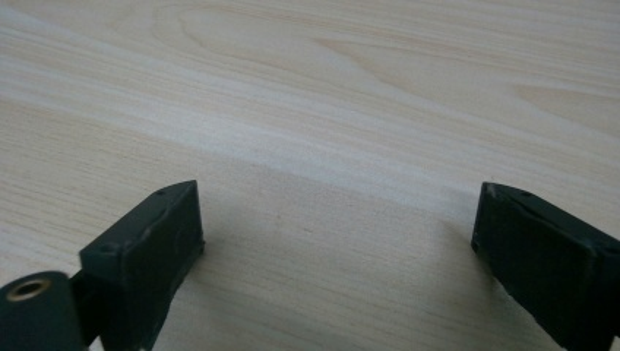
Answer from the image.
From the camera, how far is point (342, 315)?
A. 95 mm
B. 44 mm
A
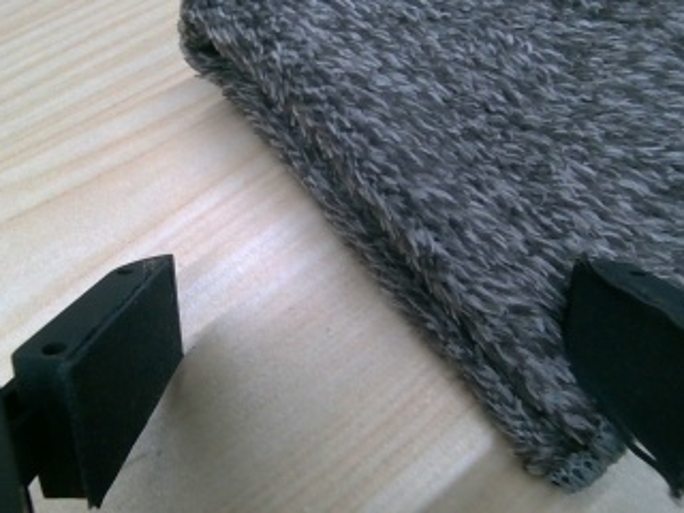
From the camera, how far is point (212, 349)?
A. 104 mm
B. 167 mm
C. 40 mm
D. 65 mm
A
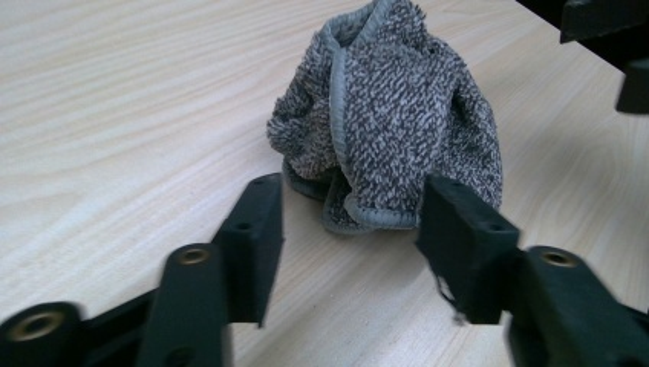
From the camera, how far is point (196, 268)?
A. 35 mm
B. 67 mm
B
